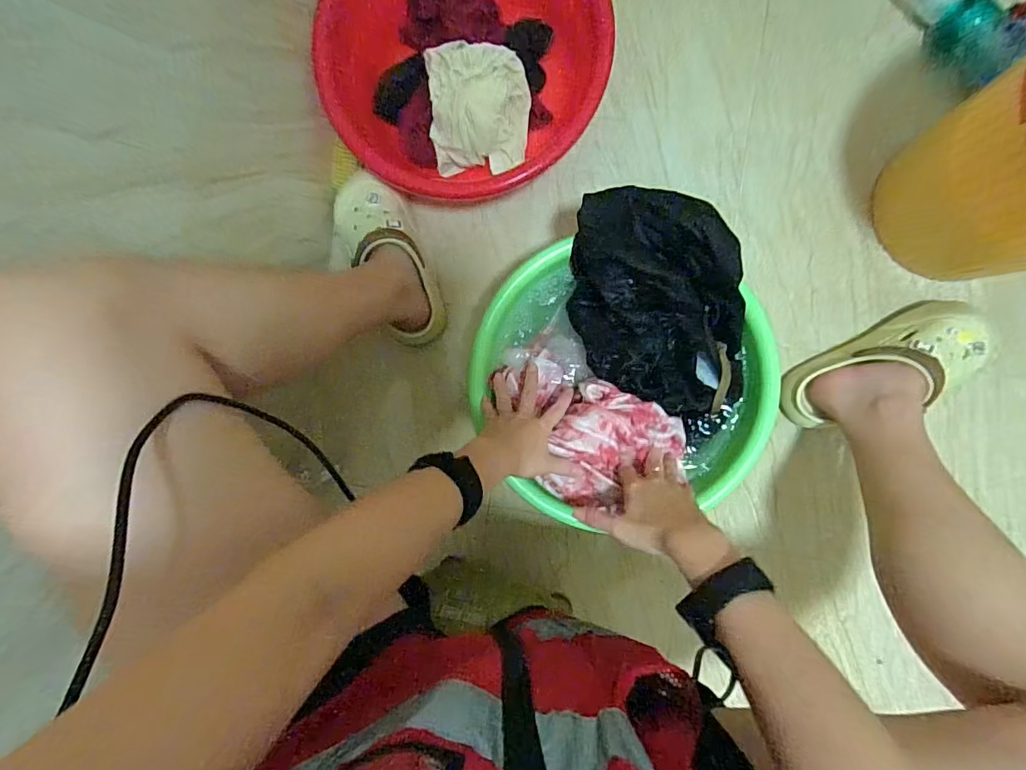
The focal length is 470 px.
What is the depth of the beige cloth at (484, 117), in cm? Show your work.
Endpoints: (458, 41), (458, 174)
True size: about 18.4 cm
Size in the image = 174 - 41 = 133 px
Depth = focal length * true size / size in the image = 470 * 18.4 / 133 = 65.0 cm
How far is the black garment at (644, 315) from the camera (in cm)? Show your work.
Endpoints: (674, 191), (674, 415)
True size: about 26.8 cm
Size in the image = 415 - 191 = 224 px
Depth = focal length * true size / size in the image = 470 * 26.8 / 224 = 56.2 cm
